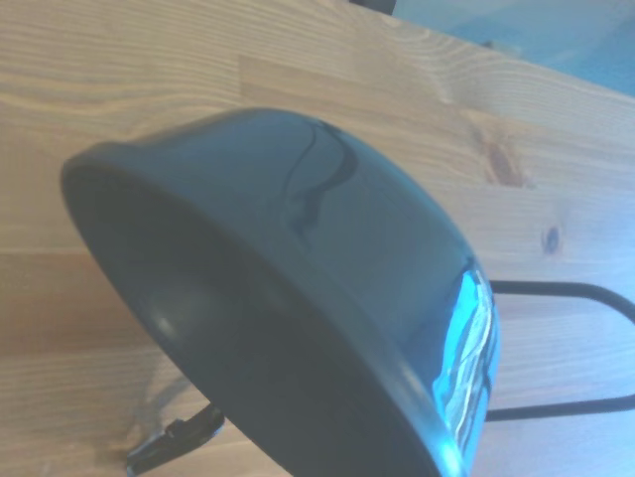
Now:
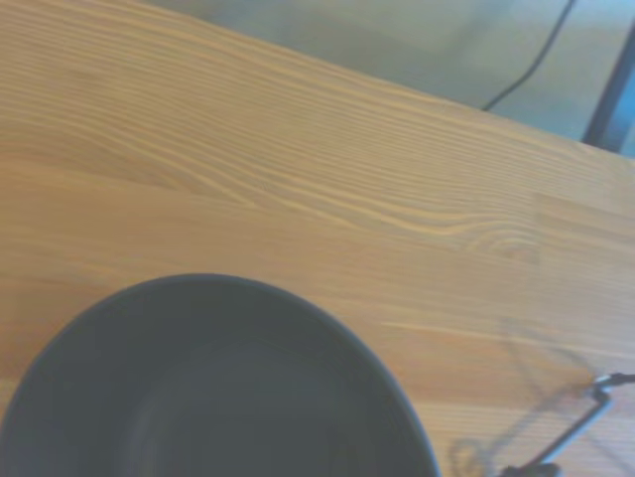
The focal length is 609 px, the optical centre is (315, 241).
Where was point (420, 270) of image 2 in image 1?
[47, 168]
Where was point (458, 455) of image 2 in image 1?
[114, 417]
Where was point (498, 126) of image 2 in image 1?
out of view
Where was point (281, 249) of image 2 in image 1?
out of view
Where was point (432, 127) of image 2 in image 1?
out of view
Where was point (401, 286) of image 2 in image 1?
[11, 193]
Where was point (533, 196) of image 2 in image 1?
[238, 60]
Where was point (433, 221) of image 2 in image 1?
[70, 95]
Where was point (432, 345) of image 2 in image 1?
[69, 273]
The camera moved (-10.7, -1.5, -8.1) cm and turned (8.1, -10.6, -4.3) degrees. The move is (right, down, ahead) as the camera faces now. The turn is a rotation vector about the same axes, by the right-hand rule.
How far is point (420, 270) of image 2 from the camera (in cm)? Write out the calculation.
Match in image 1: (47, 168)
Lens distortion: small
With the camera's turn undone = (47, 168) rotated by (-8.1, 10.6, 4.3) degrees = (177, 242)
Shift in x = 177 − 420 = -243 px
Pixels from centre = 177 − 315 = -138 px
Depth = (focal length × move right − pixels from centre × move ahead) ÷ shift = (609 × (-10.7) − (-138) × (-8.1)) ÷ (-243) = (-6516.3 − 1117.8) ÷ (-243) = -7634.1 ÷ (-243) = 31.4 cm
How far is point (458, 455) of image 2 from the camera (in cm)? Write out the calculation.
Match in image 1: (114, 417)
Lens distortion: small
With the camera's turn undone = (114, 417) rotated by (-8.1, 10.6, 4.3) degrees = (211, 493)
Shift in x = 211 − 458 = -247 px
Pixels from centre = 211 − 315 = -104 px
Depth = (focal length × move right − pixels from centre × move ahead) ÷ shift = (609 × (-10.7) − (-104) × (-8.1)) ÷ (-247) = (-6516.3 − 842.4) ÷ (-247) = -7358.7 ÷ (-247) = 29.8 cm
